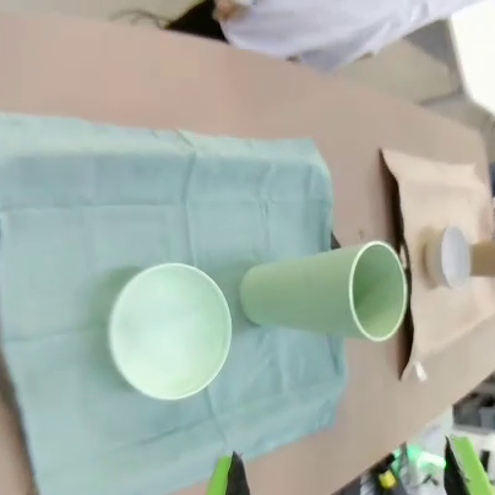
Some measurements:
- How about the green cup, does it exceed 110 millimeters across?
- no
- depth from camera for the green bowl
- approximately 400 millimeters
